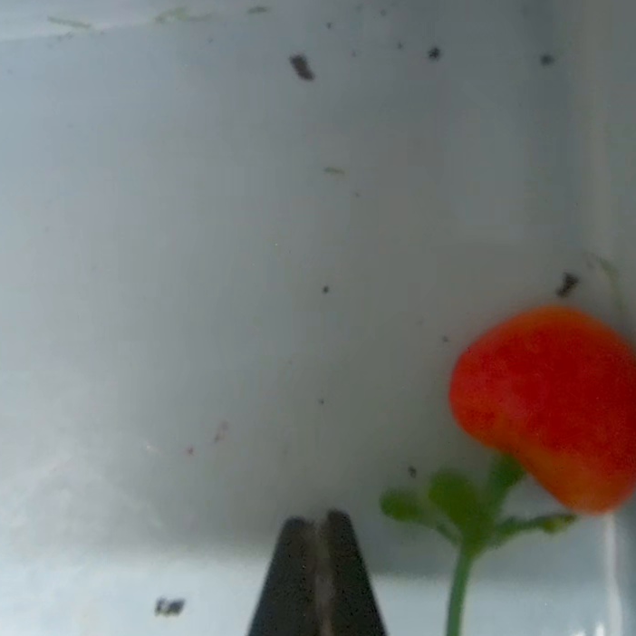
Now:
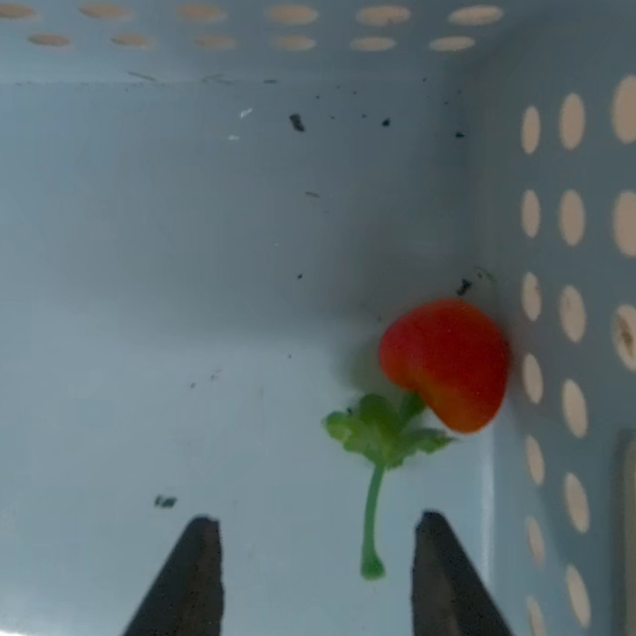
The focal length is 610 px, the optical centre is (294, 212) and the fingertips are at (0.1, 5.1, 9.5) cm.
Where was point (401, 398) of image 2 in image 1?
[489, 464]
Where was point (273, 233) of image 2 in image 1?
[280, 232]
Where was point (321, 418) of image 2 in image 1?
[375, 495]
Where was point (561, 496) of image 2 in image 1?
out of view
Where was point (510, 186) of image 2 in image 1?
[628, 135]
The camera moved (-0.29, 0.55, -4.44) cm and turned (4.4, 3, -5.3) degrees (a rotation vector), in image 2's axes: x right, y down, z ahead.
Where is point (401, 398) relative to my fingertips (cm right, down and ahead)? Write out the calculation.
In image 1: (489, 464)
Lens distortion: small
Without the rotation = (489, 464) rotated by (-4.4, -3, 5.3) degrees = (434, 533)
Disparity in y = 533 - 398 = 135 px
Pixels from centre = 533 - 212 = 321 px
Depth = (focal length × move down - pixels from centre × move ahead) / disparity = (610 × 0.55 - 321 × (-4.44)) / 135 = (335.5 - (-1425.24)) / 135 = 1760.74 / 135 = 13.0 cm
Right of the camera ≈ 2.3 cm
Down from the camera ≈ 3.7 cm
From the fingertips = (right, down, depth) - fingertips = (2.3, 3.7, 13.0) - (0.1, 5.1, 9.5) = (2.2, -1.4, 3.5) cm
Would the fingertips close on that exact spot? no
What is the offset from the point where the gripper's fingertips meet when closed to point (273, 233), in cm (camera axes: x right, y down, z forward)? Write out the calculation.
In image 1: (280, 232)
Lens distortion: small
Without the rotation = (280, 232) rotated by (-4.4, -3, 5.3) degrees = (244, 276)
Disparity in y = 276 - 233 = 43 px
Pixels from centre = 276 - 212 = 64 px
Depth = (focal length × move down - pixels from centre × move ahead) / disparity = (610 × 0.55 - 64 × (-4.44)) / 43 = (335.5 - (-284.16)) / 43 = 619.66 / 43 = 14.4 cm
Right of the camera = (x - centre x) × depth / focal length = (273 - 294) × 14.4 / 610 = -0.5 cm
Down from the camera = (y - centre y) × depth / focal length = (233 - 212) × 14.4 / 610 = 0.5 cm
From the fingertips = (right, down, depth) - fingertips = (-0.5, 0.5, 14.4) - (0.1, 5.1, 9.5) = (-0.6, -4.6, 4.9) cm
Would the fingertips close on that exact spot? no
